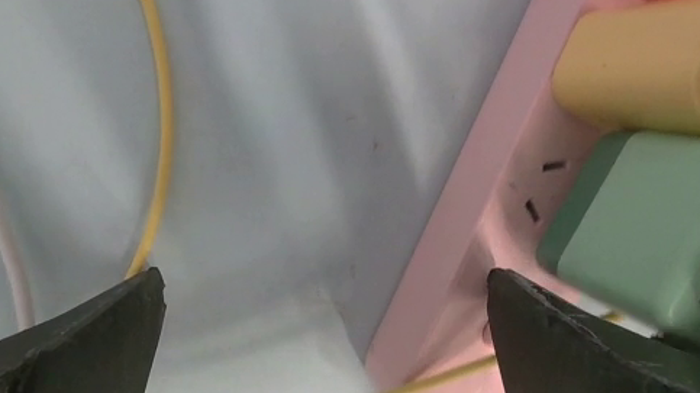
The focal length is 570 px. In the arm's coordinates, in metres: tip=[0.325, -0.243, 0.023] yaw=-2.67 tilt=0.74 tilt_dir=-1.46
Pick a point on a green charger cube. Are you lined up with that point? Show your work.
Green charger cube: at (664, 216)
Spot straight below the gripper: (299, 257)
Error right in the picture ≈ 0.059 m
Error up in the picture ≈ 0.021 m
Picture right, in the arm's axes = (cos(yaw), sin(yaw)) = (cos(-2.67), sin(-2.67)) = (-0.891, -0.454)
Picture up, in the arm's axes = (-sin(yaw), cos(yaw)) = (0.454, -0.891)
Move = error right × picture right + error up × picture up = 0.059 × (-0.891, -0.454) + 0.021 × (0.454, -0.891) = (-0.043, -0.045) m
Target = tip + move = (0.325, -0.243) + (-0.043, -0.045) = (0.282, -0.288) m
Distance to move = √((-0.043)² + (-0.045)²) = 0.062 m
Lined up (within 0.02 m)? 0.062 ≥ 0.02, so no
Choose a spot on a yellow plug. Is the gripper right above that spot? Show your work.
Yellow plug: at (684, 65)
Spot straight below the gripper: (299, 257)
Error right in the picture ≈ 0.065 m
Error up in the picture ≈ 0.051 m
Picture right, in the arm's axes = (cos(yaw), sin(yaw)) = (cos(-2.67), sin(-2.67)) = (-0.891, -0.454)
Picture up, in the arm's axes = (-sin(yaw), cos(yaw)) = (0.454, -0.891)
Move = error right × picture right + error up × picture up = 0.065 × (-0.891, -0.454) + 0.051 × (0.454, -0.891) = (-0.035, -0.075) m
Target = tip + move = (0.325, -0.243) + (-0.035, -0.075) = (0.290, -0.318) m
Distance to move = √((-0.035)² + (-0.075)²) = 0.083 m
Lined up (within 0.02 m)? 0.083 ≥ 0.02, so no
